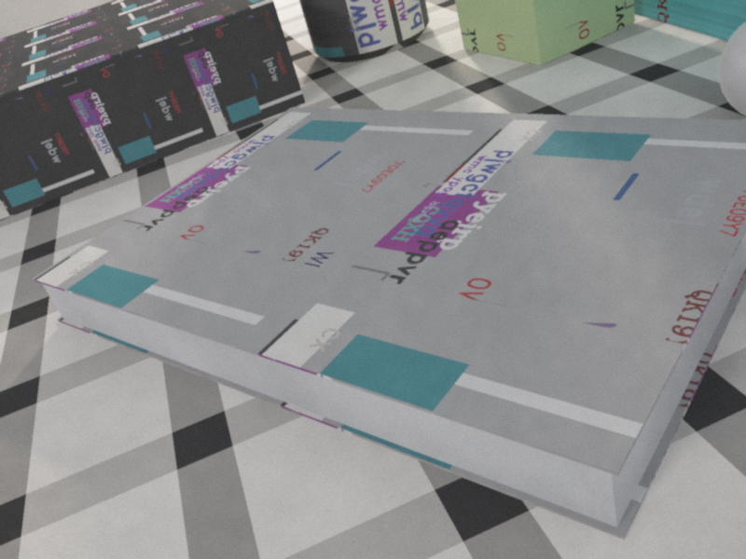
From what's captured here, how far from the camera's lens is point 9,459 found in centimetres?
21.8

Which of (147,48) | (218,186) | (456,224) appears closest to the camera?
(456,224)

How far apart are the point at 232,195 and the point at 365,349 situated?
0.126 meters

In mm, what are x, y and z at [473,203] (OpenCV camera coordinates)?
(32, -24, 234)

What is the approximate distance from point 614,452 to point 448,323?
57mm

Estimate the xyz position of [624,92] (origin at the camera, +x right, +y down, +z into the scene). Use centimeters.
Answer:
(11.2, -8.4, 32.5)

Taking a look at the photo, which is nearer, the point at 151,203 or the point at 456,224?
the point at 456,224

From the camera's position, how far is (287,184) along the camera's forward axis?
283 millimetres

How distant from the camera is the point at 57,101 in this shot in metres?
0.373

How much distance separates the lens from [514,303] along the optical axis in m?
0.186

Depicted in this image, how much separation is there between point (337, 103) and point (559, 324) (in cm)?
26.7

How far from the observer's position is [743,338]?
7.24 inches

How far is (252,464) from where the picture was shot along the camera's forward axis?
0.191 m

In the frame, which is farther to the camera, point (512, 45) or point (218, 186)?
point (512, 45)

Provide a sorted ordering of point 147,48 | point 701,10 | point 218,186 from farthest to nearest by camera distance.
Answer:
point 147,48 → point 701,10 → point 218,186

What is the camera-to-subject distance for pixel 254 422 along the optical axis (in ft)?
0.669

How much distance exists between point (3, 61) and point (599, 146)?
372 millimetres

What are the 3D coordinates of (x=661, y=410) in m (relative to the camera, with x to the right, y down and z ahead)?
(0.064, 0.029, 0.160)

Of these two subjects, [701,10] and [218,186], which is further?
[701,10]

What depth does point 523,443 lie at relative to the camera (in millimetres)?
148

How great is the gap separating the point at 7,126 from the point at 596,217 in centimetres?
30.3

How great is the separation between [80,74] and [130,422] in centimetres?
22.7

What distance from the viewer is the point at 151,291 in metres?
0.239
